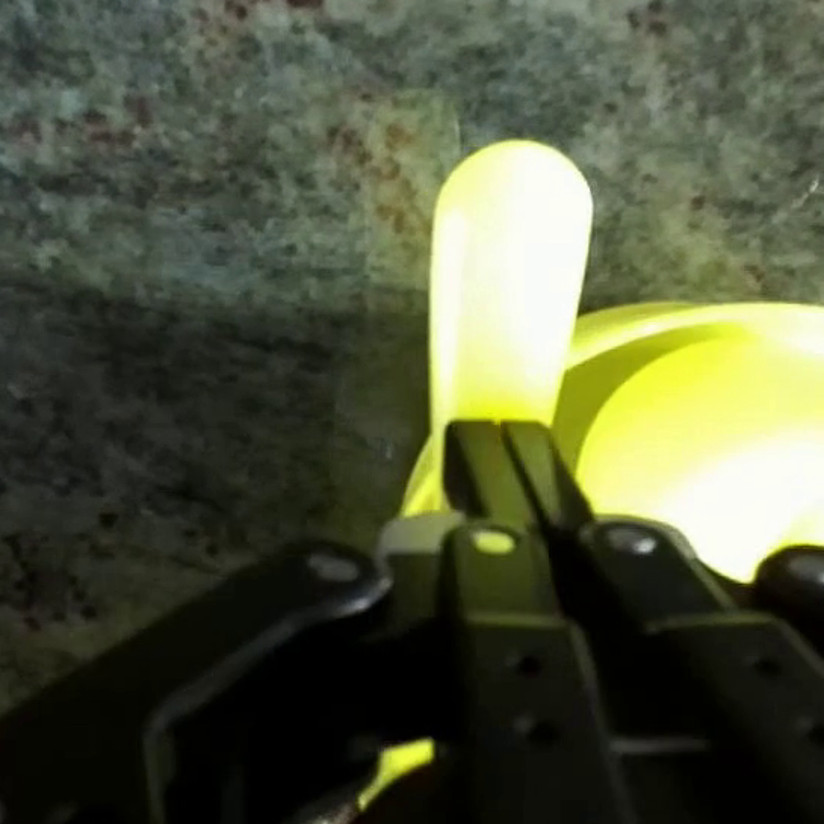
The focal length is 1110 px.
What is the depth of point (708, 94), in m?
0.21
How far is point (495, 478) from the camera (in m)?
0.15
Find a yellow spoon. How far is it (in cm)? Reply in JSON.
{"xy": [514, 265], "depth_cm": 16.2}
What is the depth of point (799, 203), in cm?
21.6
